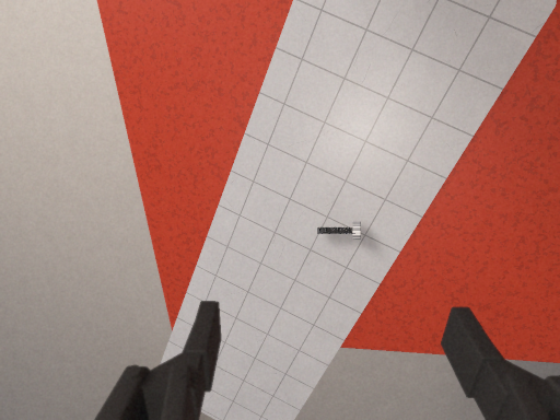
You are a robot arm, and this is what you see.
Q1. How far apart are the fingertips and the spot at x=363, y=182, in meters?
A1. 0.245 metres

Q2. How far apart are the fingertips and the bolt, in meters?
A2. 0.239 metres

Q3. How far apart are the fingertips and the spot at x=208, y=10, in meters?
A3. 0.333 metres

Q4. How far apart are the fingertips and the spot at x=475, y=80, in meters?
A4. 0.281 metres

